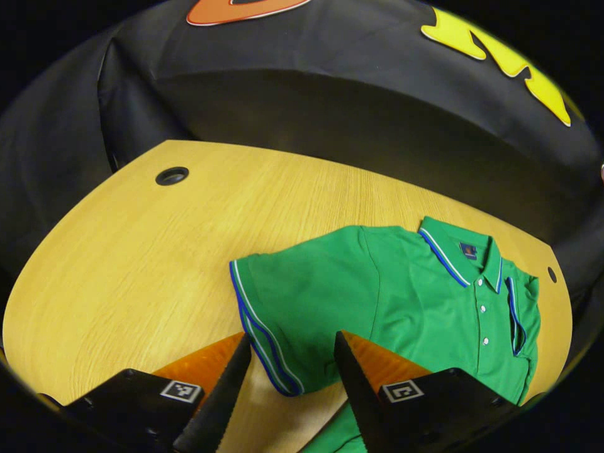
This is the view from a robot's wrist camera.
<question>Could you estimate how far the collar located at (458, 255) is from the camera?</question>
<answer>about 20.4 centimetres</answer>
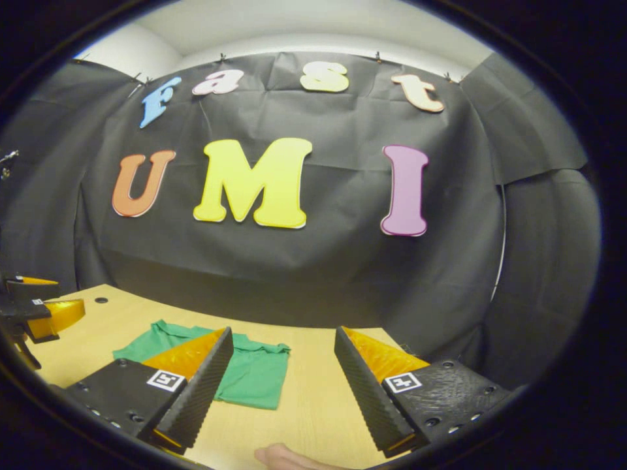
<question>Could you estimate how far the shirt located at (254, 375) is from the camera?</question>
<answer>about 32.7 centimetres</answer>
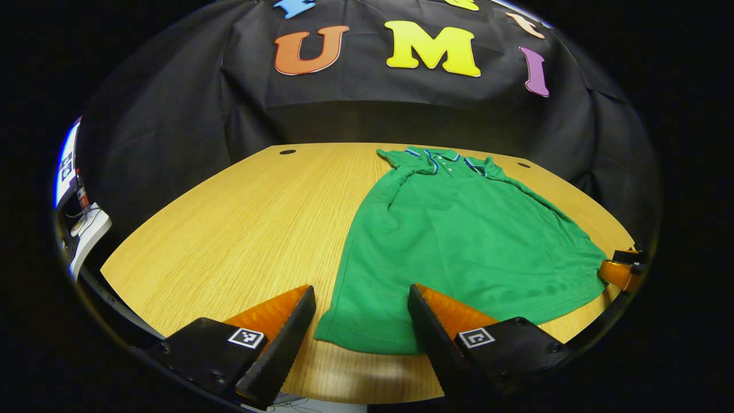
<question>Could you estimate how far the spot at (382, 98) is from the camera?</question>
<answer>about 51.3 centimetres</answer>
